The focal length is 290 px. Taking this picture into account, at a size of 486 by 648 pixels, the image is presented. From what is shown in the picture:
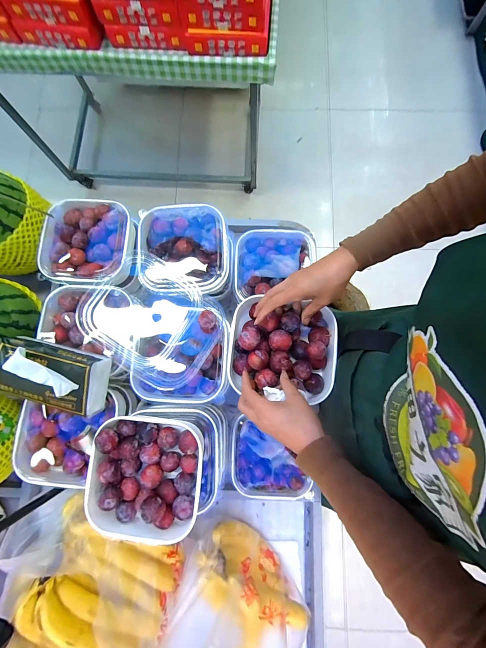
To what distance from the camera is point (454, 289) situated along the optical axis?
20.0 cm

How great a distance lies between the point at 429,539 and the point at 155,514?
0.336 metres

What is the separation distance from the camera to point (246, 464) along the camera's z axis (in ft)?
1.968

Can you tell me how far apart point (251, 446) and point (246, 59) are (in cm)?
98.9

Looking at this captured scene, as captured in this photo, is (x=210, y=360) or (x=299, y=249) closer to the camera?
(x=210, y=360)

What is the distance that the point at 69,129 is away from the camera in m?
1.735

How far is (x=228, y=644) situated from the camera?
507mm

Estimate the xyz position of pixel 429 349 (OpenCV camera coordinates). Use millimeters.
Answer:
(135, 19, 208)

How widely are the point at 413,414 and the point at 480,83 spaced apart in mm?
2167

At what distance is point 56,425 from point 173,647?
418 millimetres

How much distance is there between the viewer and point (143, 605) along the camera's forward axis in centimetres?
50.9

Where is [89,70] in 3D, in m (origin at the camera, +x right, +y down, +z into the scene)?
(-0.441, -0.728, 0.828)

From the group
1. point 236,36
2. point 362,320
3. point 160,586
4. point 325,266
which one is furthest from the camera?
point 236,36

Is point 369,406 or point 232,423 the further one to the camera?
point 232,423

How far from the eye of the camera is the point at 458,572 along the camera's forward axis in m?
0.254

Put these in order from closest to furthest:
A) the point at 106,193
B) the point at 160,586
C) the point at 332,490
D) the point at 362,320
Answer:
the point at 332,490, the point at 362,320, the point at 160,586, the point at 106,193

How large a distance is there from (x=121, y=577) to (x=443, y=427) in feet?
2.067

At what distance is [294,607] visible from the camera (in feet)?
1.713

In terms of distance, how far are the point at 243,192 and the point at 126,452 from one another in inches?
50.35

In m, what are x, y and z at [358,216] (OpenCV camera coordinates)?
(0.572, -0.535, 1.429)

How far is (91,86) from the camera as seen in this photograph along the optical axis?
1.435m

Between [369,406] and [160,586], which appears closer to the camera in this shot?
[369,406]

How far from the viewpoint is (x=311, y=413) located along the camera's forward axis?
35.9 cm
